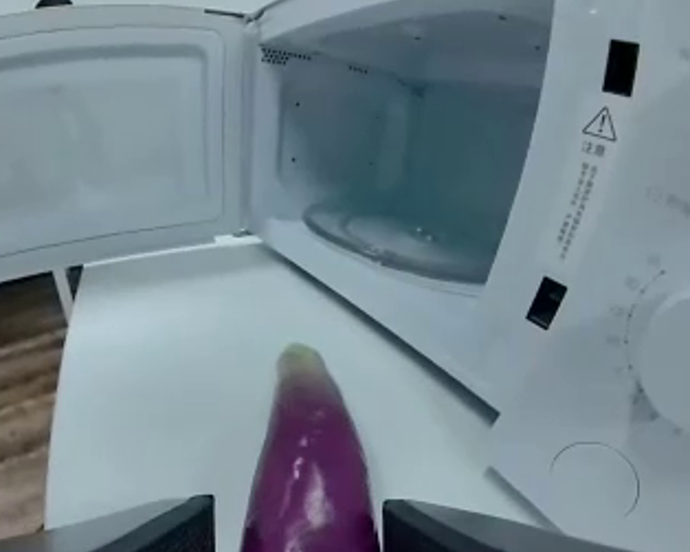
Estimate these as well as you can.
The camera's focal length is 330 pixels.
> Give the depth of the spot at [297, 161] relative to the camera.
It's about 16.2 inches away.
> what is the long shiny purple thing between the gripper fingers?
it looks like an eggplant.
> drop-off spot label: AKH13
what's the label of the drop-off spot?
the drop-off spot is labeled AKH13.
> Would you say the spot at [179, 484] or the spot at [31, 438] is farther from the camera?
Probably the spot at [31, 438].
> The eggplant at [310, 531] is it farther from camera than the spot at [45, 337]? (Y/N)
N
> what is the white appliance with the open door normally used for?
it's used for heating up food.
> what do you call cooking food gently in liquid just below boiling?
simmering
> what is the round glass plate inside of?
the microwave
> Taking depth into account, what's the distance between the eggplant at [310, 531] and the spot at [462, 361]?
Estimated: 5.6 inches.
